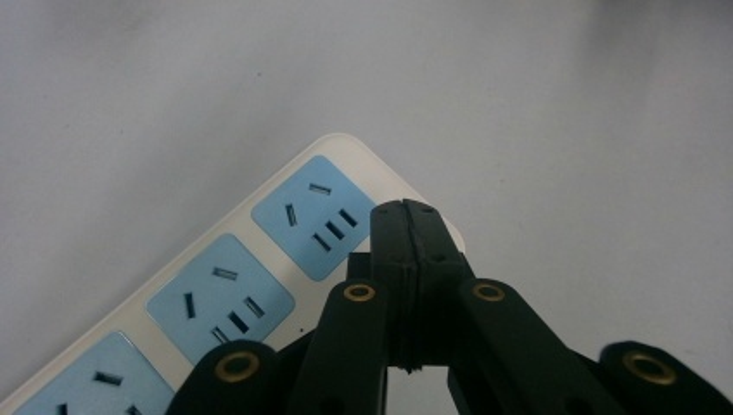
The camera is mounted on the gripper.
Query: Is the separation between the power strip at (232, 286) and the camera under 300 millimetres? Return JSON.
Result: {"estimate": true}
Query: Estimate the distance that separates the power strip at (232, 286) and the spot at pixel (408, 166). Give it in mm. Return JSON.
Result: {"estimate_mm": 92}
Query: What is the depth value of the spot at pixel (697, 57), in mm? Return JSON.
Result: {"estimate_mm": 216}
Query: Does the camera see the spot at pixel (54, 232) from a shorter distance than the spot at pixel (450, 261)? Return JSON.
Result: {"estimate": false}
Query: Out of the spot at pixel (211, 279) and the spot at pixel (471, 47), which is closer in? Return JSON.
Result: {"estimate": "spot at pixel (211, 279)"}
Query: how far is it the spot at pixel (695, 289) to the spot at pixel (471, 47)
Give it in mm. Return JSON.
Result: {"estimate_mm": 156}
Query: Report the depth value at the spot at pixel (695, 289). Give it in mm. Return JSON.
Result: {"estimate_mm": 166}
